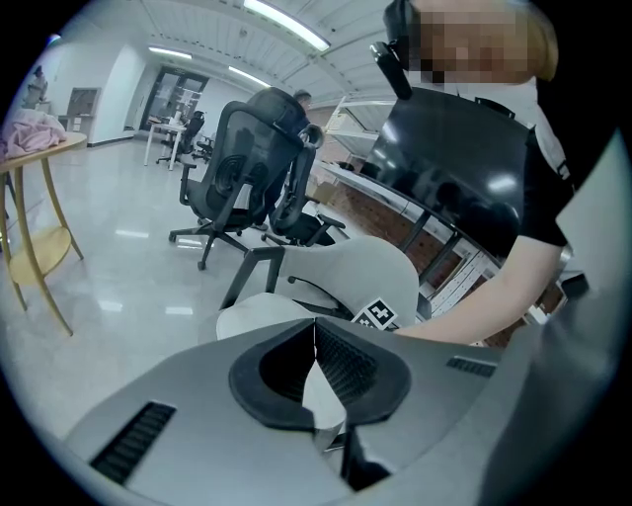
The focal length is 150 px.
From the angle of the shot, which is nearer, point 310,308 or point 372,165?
point 372,165

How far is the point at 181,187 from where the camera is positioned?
719mm

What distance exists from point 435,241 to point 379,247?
1201mm

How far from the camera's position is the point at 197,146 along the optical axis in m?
2.951

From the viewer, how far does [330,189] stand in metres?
1.646

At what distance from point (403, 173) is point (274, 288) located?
0.861m

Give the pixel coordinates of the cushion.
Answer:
[262,314]

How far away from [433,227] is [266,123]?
5.018ft

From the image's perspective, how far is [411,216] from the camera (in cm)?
136.2

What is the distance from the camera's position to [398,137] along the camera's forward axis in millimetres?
683

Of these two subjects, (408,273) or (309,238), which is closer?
(408,273)

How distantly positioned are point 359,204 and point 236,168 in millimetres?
1661

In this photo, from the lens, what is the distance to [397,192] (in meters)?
0.731

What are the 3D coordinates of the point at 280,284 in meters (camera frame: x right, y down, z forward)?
(-0.282, 0.298, 1.206)

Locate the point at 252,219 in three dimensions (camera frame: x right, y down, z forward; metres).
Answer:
(-0.435, -0.201, 0.984)

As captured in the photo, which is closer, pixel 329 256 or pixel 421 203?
pixel 329 256

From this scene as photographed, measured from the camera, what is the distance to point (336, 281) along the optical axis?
0.522 metres

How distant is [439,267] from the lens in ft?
3.677
